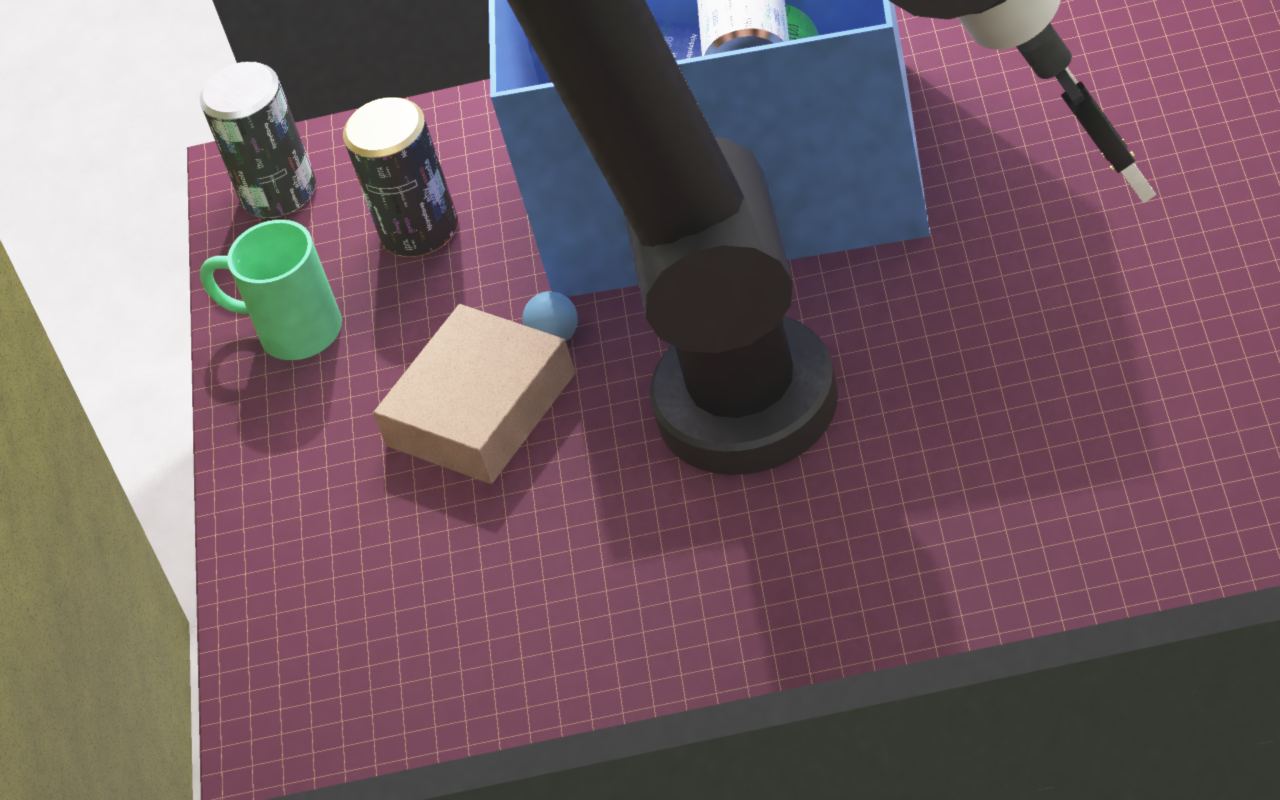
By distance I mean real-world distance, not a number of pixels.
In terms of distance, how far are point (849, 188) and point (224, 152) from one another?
52.3 cm

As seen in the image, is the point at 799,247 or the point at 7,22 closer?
the point at 799,247

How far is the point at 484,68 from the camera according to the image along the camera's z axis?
3129mm

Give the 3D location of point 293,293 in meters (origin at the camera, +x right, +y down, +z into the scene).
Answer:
(-0.269, -0.083, 2.442)

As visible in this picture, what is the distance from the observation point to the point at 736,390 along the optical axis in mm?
2292

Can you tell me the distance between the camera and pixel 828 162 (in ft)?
7.823

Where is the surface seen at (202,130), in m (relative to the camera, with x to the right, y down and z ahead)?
(-0.510, -0.314, 3.663)

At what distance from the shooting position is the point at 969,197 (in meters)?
2.467

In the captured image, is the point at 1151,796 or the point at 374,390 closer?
the point at 1151,796

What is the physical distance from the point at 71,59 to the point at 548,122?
1593 mm

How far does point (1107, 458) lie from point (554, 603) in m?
0.413

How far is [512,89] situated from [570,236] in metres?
0.122

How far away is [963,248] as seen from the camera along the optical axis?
2432 mm

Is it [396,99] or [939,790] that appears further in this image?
[396,99]

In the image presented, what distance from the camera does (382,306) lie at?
2514mm

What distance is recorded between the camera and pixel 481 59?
3.120 metres

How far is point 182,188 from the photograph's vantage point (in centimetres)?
360.2
